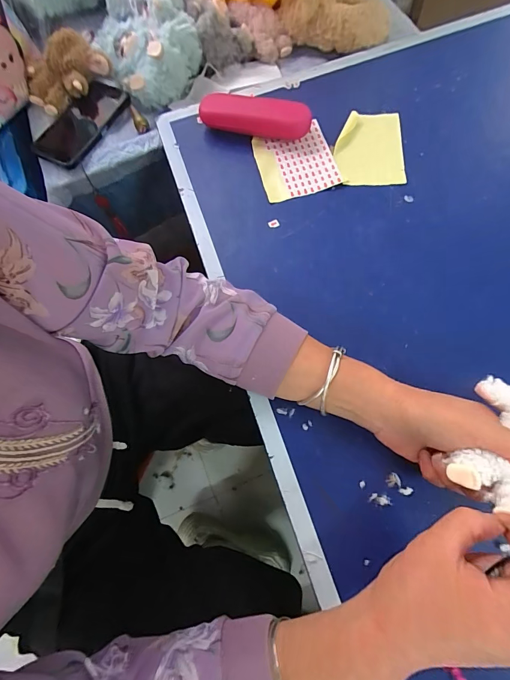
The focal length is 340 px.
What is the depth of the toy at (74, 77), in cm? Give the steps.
Endpoints: (31, 102), (90, 43)
True size ≈ 12.7 cm
Apparent size = √((90 − 31)² + (102 − 43)²) = 83 px
Depth = focal length × true size / apparent size = 340 × 12.7 / 83 = 52.0 cm
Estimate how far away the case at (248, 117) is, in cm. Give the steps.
Endpoints: (198, 109), (311, 123)
True size ≈ 15.7 cm
Apparent size = √((311 − 198)² + (123 − 109)²) = 114 px
Depth = focal length × true size / apparent size = 340 × 15.7 / 114 = 46.8 cm
